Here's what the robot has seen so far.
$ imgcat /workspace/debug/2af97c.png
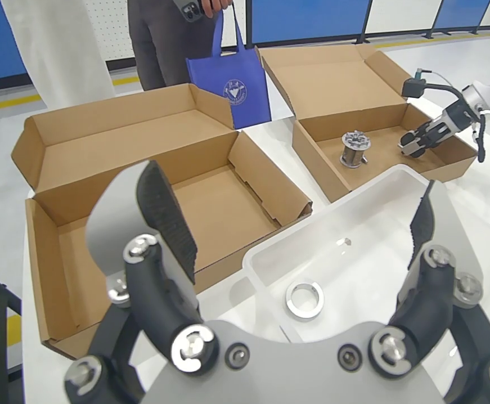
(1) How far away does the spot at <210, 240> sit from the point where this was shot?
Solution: about 16.9 in
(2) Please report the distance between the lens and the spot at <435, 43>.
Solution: about 101.8 in
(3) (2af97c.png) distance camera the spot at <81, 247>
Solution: about 16.6 in
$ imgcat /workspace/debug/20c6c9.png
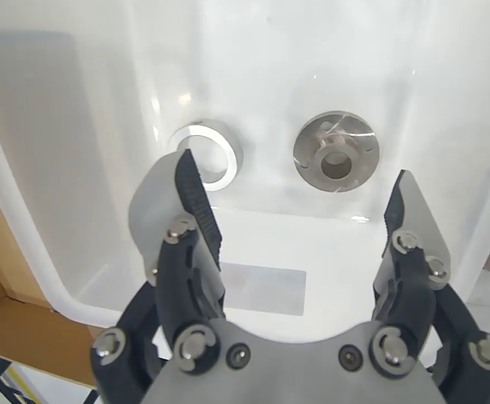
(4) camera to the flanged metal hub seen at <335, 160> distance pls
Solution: about 6.8 in
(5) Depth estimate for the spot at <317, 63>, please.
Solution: about 5.9 in
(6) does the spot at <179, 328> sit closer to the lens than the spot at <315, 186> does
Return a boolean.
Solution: true
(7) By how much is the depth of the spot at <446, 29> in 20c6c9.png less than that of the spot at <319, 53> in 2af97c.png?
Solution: 20.1 in
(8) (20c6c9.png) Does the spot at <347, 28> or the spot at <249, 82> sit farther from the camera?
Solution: the spot at <249, 82>
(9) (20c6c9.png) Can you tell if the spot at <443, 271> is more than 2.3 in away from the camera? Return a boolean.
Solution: true
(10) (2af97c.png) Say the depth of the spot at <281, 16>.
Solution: about 77.9 in
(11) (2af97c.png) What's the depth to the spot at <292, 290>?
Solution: about 14.5 in
